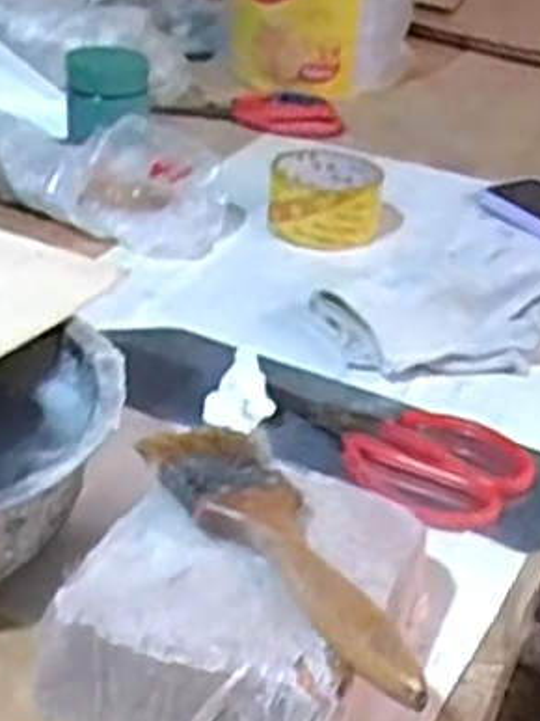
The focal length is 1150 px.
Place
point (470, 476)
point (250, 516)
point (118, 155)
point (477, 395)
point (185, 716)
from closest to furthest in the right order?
point (185, 716) < point (250, 516) < point (470, 476) < point (477, 395) < point (118, 155)

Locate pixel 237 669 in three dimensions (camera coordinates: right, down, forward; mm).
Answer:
(-11, 106, 390)

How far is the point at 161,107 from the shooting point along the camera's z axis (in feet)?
3.823

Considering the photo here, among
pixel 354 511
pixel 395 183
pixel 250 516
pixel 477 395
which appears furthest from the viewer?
pixel 395 183

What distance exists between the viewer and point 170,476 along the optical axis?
47.4 centimetres

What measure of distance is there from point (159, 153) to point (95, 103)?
0.084 metres

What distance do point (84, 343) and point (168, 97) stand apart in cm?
65.1

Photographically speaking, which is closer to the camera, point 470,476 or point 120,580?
point 120,580

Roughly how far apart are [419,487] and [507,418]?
10.0 centimetres

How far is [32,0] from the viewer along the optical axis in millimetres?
1140

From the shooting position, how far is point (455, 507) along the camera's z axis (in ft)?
1.968

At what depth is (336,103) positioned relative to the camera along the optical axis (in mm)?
1226

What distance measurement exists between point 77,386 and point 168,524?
0.114m

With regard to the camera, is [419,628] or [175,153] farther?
[175,153]

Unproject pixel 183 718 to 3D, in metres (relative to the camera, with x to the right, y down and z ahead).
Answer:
(-0.031, 0.126, 0.396)

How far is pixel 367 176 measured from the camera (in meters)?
0.931

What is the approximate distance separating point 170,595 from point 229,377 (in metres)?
0.247

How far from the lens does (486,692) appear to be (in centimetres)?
47.9

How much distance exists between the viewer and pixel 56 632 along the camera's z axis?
1.348ft

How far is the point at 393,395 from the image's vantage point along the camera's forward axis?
0.708 metres

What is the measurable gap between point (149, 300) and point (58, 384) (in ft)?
0.767

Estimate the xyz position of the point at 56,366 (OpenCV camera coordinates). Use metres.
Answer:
(-0.104, 0.003, 0.573)
